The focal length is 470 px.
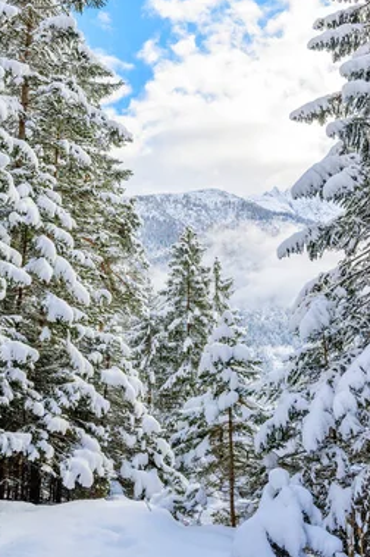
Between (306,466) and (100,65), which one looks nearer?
(306,466)

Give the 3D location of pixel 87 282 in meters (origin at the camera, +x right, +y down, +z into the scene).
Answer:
(-2.77, 0.10, 13.43)

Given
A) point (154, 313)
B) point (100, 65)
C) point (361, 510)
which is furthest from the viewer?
point (154, 313)

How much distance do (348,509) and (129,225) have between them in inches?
441

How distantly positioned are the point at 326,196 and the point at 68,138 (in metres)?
8.15

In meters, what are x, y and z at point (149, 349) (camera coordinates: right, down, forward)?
(-1.85, 3.60, 24.59)

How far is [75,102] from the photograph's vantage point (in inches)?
449

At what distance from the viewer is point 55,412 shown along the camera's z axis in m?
9.99

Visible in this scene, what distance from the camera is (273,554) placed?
519 cm

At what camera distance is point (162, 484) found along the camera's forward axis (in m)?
12.0

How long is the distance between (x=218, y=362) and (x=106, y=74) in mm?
9407

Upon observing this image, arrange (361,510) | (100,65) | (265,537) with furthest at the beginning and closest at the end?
(100,65) > (361,510) > (265,537)

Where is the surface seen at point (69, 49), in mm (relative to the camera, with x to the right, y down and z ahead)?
(-3111, -6188, 12294)

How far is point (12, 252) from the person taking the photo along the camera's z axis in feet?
28.5

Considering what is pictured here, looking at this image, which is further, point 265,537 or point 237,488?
point 237,488

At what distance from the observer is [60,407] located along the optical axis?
1078cm

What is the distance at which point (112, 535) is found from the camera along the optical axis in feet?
20.7

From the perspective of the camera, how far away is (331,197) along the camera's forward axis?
8.29 m

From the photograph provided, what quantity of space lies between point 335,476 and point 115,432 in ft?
22.1

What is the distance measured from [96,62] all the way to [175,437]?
11894 mm

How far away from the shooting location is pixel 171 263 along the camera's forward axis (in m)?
23.8

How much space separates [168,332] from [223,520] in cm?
911

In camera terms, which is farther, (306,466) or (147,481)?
(147,481)
